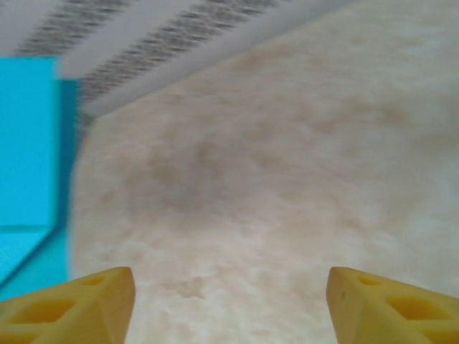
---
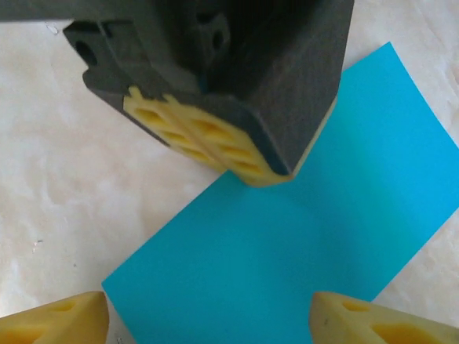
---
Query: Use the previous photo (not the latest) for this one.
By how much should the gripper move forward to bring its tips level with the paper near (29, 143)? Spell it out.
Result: nine centimetres
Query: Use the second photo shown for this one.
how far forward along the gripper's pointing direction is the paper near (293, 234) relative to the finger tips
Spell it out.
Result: five centimetres
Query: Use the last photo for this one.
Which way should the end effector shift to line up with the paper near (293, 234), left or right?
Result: right
